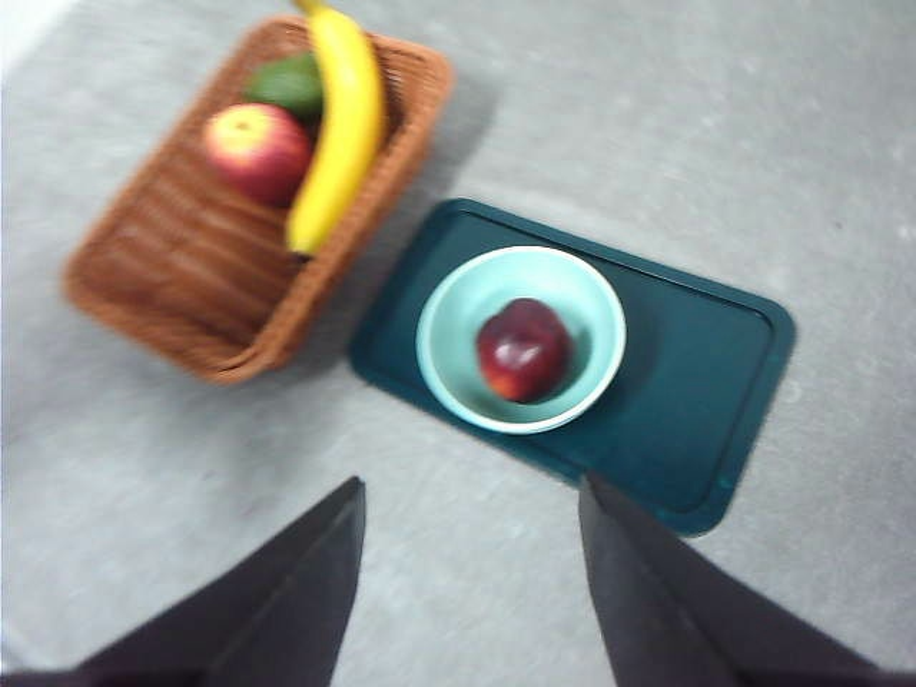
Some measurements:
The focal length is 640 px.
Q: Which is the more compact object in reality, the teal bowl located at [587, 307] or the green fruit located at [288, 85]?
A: green fruit
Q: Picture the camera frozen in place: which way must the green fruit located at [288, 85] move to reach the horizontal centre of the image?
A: right
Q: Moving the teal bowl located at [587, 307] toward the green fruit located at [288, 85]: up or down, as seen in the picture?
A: up
